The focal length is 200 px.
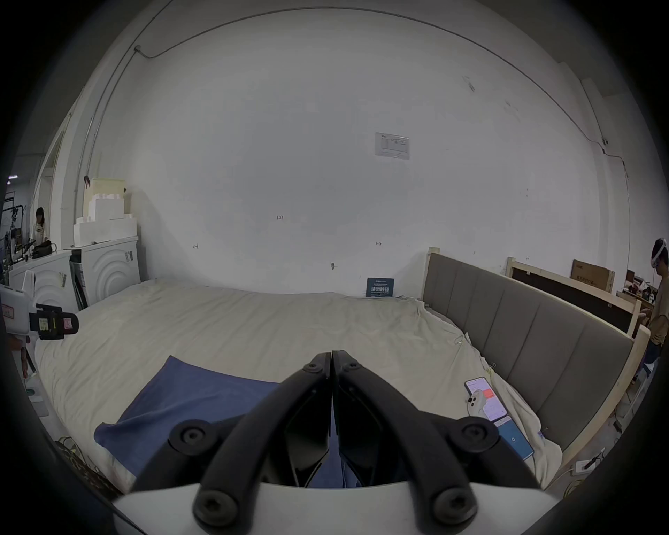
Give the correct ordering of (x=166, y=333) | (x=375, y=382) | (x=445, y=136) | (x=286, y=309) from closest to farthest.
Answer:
1. (x=375, y=382)
2. (x=166, y=333)
3. (x=286, y=309)
4. (x=445, y=136)

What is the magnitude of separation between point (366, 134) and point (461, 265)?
951 millimetres

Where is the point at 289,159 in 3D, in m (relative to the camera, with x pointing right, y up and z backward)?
(-0.279, 0.668, -1.084)

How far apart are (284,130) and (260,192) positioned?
0.434 meters

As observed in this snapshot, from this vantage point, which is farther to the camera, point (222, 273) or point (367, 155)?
point (222, 273)

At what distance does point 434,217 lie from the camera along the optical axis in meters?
1.163

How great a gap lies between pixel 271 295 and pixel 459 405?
3.452 ft

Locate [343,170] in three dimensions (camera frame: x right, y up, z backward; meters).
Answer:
(0.051, 0.592, -1.103)

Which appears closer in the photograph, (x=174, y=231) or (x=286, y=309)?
(x=286, y=309)

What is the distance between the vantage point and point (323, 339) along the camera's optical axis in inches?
27.96

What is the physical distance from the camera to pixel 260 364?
53.9cm

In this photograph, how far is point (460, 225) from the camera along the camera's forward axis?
46.06 inches

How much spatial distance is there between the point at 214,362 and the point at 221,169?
117.8 cm

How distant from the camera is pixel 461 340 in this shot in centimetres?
63.8

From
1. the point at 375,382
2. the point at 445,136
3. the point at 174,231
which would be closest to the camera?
the point at 375,382

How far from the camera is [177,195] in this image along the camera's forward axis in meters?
1.103

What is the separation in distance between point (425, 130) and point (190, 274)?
1.957 meters

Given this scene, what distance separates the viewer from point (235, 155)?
106.3 centimetres

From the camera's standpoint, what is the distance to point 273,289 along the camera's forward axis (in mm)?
1251

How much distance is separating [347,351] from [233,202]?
3.652ft

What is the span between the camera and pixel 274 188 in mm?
1121

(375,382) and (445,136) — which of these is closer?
(375,382)

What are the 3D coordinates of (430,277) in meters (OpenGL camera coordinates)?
(0.559, -0.055, -1.073)
